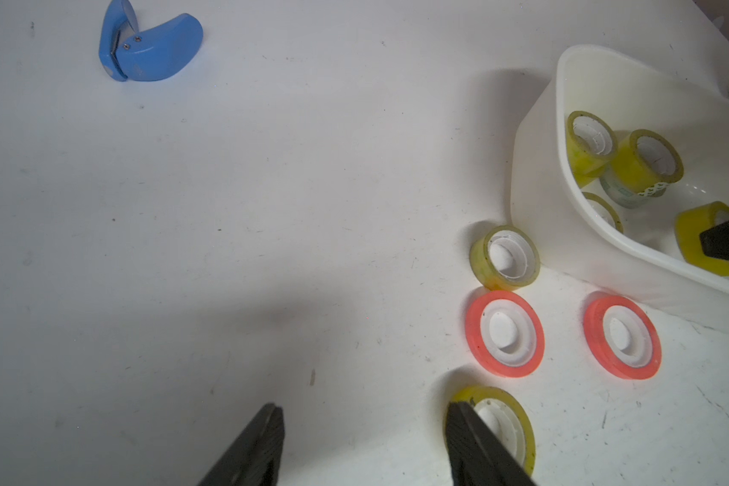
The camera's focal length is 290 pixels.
If the yellow tape roll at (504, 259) stays put, which way does the blue cutter go to reach it, right or left?

right

robot gripper, avoid the blue cutter: which vertical image direction?

down

Say the robot moves its gripper 10 centimetres forward in the direction it's pointing. Would the fingertips end up past where they'd be level with the blue cutter?

Nope.

